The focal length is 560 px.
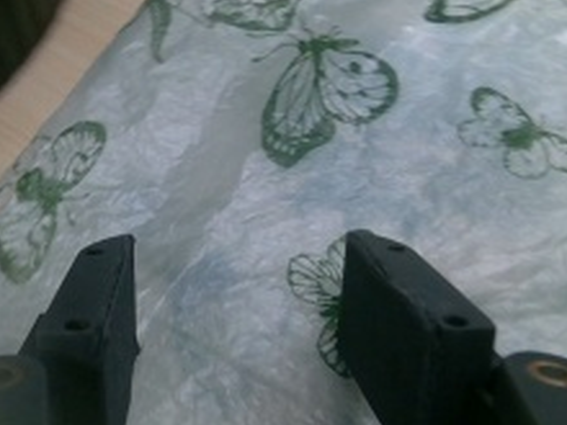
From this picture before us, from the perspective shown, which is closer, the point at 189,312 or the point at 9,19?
the point at 189,312

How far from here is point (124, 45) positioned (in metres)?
0.15

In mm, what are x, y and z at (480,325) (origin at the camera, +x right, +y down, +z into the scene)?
(24, 14, 73)

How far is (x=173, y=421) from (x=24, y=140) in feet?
0.27

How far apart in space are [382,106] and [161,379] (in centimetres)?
8.0

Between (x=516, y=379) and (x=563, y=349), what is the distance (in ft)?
0.13

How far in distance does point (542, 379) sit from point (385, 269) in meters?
0.03

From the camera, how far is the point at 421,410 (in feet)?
0.25

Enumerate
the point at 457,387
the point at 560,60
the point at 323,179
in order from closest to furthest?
the point at 457,387
the point at 323,179
the point at 560,60

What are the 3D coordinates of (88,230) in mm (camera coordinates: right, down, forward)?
(-40, 4, 110)

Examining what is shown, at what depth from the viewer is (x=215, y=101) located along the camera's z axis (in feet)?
0.45

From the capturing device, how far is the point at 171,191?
0.12 metres

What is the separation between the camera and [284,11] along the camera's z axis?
0.16m

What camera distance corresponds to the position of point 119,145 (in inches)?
4.92

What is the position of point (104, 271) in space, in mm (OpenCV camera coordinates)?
(-28, 9, 83)

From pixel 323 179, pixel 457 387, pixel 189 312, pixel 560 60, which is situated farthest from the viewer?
pixel 560 60

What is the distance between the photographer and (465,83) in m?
0.14

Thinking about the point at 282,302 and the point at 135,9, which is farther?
the point at 135,9

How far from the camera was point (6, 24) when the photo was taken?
0.440 feet

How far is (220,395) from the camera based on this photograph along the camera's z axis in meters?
0.09

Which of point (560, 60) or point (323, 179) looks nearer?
point (323, 179)

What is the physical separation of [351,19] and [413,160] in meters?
0.05
